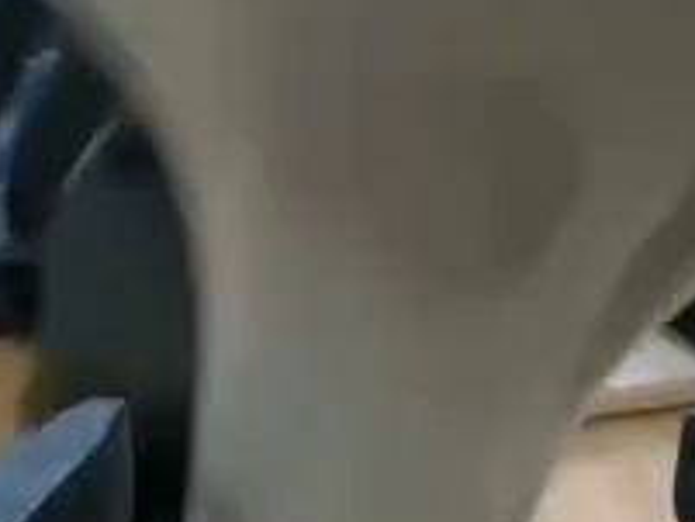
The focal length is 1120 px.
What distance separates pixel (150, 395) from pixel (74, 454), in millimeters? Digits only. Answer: 125
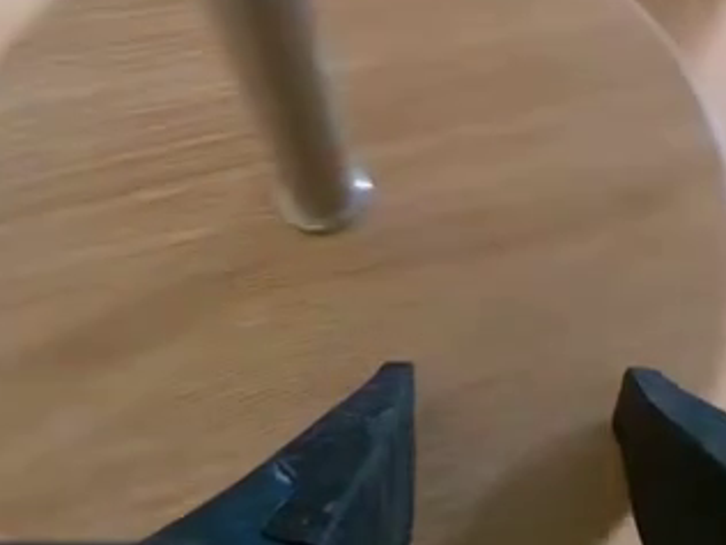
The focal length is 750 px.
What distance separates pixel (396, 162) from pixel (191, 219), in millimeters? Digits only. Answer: 35
